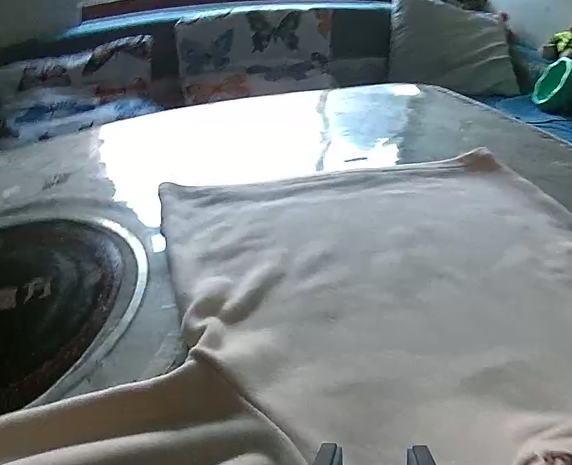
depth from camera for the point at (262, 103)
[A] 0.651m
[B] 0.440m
A
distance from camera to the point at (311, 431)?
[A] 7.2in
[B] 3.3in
A
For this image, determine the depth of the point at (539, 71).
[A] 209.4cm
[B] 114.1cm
A
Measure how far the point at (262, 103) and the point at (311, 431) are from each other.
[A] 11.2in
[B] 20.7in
B
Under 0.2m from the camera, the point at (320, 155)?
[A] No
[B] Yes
A
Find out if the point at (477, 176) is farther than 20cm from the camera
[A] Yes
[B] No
A
